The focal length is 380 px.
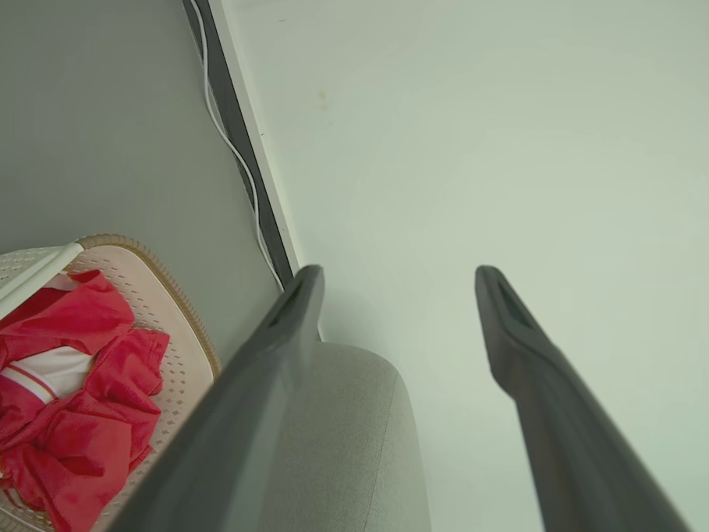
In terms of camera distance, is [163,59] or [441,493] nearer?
[163,59]

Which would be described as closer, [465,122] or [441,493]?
[465,122]

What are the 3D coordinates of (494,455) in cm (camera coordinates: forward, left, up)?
(102.9, -38.5, -52.5)

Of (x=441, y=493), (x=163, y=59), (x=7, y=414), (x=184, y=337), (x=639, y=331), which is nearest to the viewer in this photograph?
(x=7, y=414)

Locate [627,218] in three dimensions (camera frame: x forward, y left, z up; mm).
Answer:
(538, -411, 71)

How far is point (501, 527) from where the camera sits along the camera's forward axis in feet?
4.285

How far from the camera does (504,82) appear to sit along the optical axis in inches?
18.87

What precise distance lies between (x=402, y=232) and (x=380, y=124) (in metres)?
0.192

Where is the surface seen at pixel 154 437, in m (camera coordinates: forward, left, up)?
(0.434, 0.220, -0.189)

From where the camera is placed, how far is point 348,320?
33.62 inches

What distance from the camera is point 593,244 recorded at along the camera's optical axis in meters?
0.578

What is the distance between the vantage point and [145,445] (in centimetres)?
41.0

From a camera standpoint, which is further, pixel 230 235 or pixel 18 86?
pixel 230 235

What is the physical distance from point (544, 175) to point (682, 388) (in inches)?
21.75

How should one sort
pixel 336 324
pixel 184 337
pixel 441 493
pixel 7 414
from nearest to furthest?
pixel 7 414, pixel 184 337, pixel 336 324, pixel 441 493

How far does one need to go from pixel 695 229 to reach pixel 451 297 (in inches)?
15.79

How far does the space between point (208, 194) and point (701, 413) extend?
1.037m

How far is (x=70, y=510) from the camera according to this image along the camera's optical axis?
0.308 metres

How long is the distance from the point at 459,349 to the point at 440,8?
2.054 feet

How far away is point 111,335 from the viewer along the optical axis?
36.1cm

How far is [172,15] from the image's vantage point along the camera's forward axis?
20.15 inches

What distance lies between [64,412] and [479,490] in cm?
121.1

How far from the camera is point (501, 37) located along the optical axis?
0.450m
